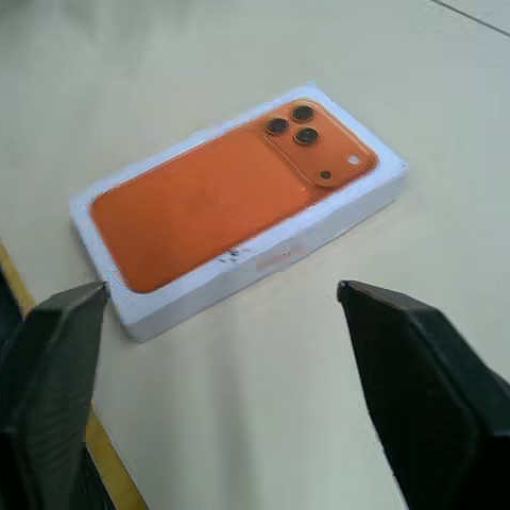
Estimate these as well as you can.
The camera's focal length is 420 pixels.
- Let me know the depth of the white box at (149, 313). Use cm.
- Depth: 18.9cm.
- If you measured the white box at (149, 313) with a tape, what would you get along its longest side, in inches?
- Probably 6.5in.
